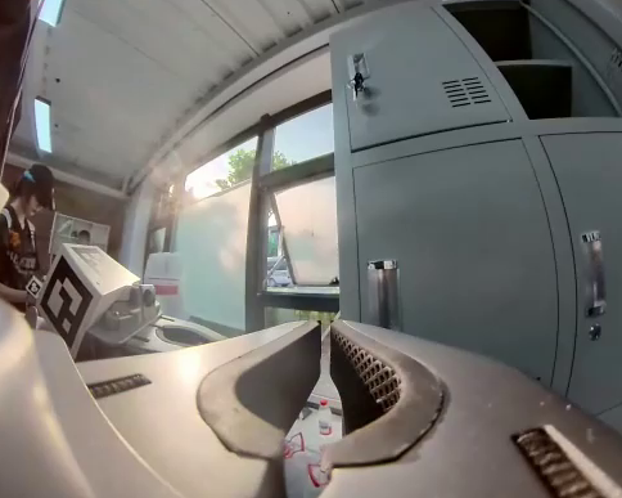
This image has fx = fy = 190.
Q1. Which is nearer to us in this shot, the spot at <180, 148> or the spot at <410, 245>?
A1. spot at <410, 245>

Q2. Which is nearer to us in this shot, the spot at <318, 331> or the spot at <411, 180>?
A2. spot at <318, 331>

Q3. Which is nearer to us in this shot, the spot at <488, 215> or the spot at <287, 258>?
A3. spot at <488, 215>

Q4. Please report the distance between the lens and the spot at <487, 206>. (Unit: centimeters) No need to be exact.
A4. 18

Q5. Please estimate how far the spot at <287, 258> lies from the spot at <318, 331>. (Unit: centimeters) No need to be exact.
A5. 125

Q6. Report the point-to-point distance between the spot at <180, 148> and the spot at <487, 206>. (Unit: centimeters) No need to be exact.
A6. 271

